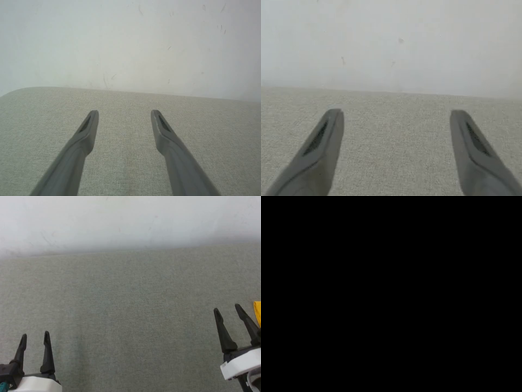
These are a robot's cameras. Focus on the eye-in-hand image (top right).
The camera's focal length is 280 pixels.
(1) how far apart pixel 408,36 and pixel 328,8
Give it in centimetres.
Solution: 16.2
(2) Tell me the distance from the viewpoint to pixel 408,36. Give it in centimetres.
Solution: 52.9
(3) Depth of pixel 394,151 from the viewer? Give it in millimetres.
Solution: 321
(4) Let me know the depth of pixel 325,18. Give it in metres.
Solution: 0.543
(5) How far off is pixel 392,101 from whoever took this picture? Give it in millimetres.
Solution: 435
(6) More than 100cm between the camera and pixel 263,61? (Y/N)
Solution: N.
